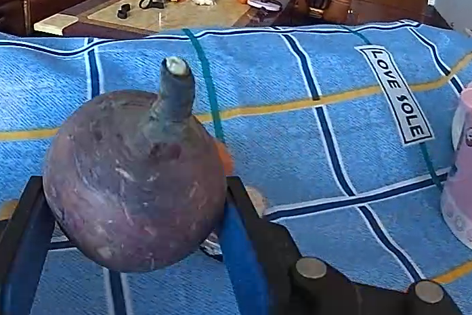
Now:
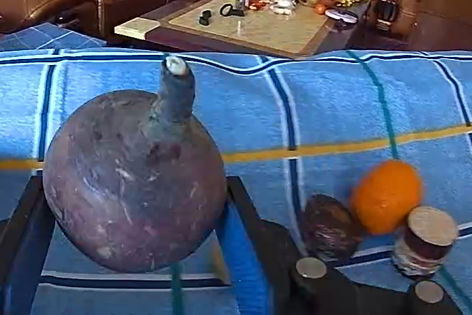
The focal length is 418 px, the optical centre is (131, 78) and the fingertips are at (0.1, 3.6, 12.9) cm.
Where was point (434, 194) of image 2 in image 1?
[267, 171]
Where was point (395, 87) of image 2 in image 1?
[224, 62]
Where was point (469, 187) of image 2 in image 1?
[315, 165]
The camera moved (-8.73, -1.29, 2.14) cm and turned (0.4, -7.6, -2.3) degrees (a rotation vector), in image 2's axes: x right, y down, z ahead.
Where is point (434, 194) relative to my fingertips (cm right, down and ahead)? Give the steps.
Match in image 1: (267, 171)
Lens distortion: too large to triangulate
Depth ≈ 21.9 cm
Right of the camera ≈ 20.5 cm
Down from the camera ≈ 7.9 cm
Offset = (right, down, depth) − fingertips = (20.5, 7.9, 21.9) − (0.1, 3.6, 12.9) = (20.4, 4.3, 9.0) cm
If I closed now, would that point be between the fingertips? no
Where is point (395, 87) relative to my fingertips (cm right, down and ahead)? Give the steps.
Match in image 1: (224, 62)
Lens distortion: too large to triangulate
Depth ≈ 26.0 cm
Right of the camera ≈ 19.3 cm
Down from the camera ≈ 0.7 cm
Offset = (right, down, depth) − fingertips = (19.3, 0.7, 26.0) − (0.1, 3.6, 12.9) = (19.2, -2.9, 13.1) cm
If I closed now, would that point be between the fingertips? no
